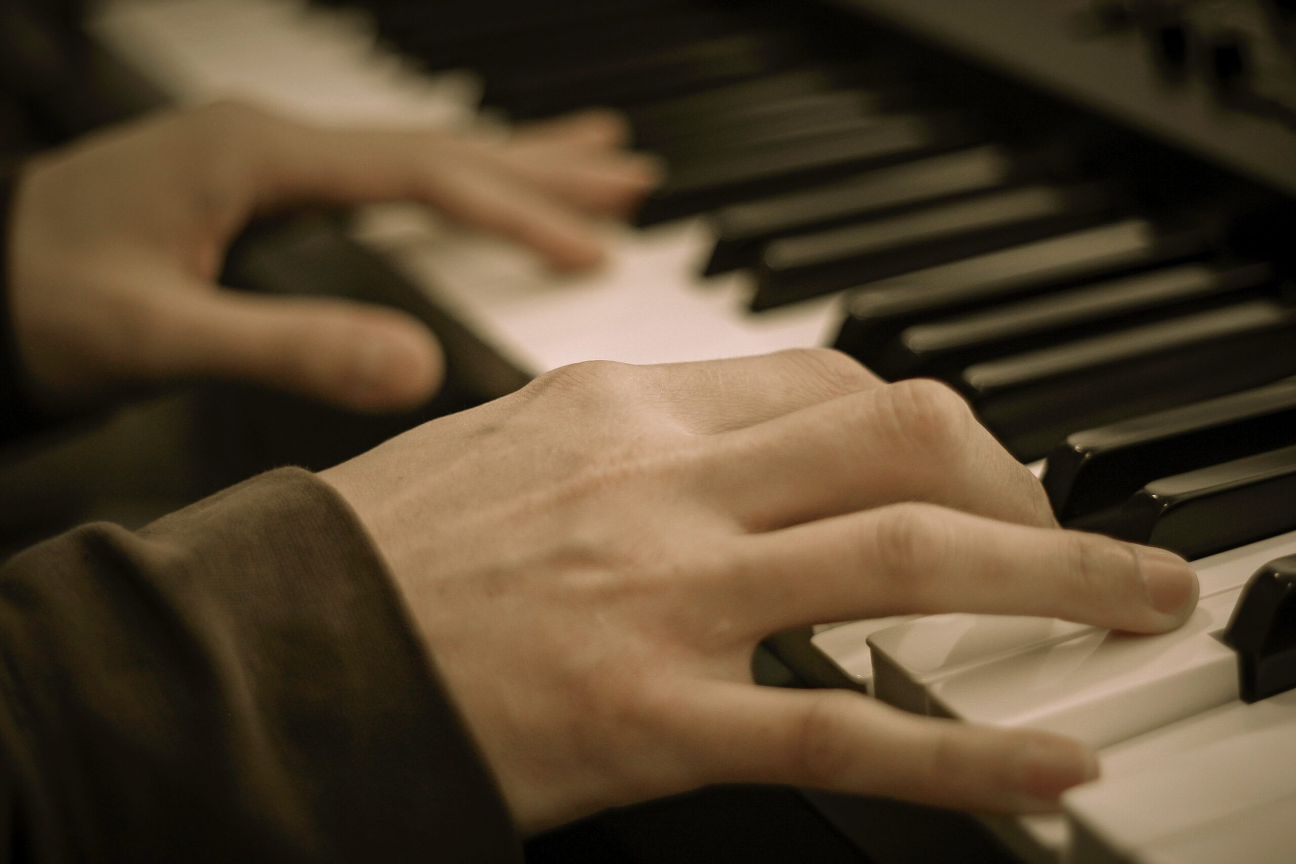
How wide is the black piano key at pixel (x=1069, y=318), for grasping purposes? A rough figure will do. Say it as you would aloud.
Ten millimetres
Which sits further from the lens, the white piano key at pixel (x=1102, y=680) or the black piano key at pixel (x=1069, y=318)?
The black piano key
